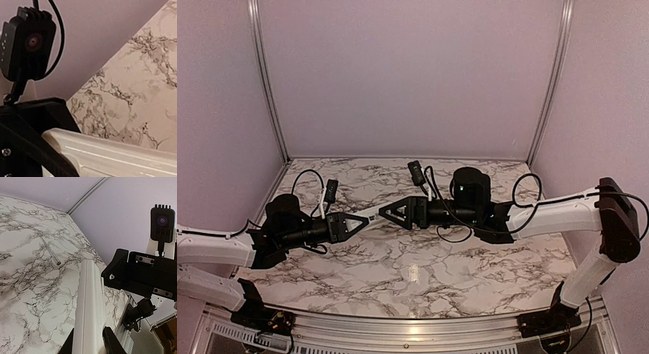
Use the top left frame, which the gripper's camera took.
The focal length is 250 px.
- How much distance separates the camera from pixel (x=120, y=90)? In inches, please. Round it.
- Maybe 20 inches.
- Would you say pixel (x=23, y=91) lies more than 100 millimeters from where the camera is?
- Yep
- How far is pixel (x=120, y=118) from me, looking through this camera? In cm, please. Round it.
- Around 46 centimeters.
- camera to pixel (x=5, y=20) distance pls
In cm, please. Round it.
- The camera is 58 centimeters from pixel (x=5, y=20).
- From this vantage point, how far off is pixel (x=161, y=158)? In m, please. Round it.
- Roughly 0.11 meters from the viewpoint.
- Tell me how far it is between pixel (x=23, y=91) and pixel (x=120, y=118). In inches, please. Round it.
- It's about 11 inches.
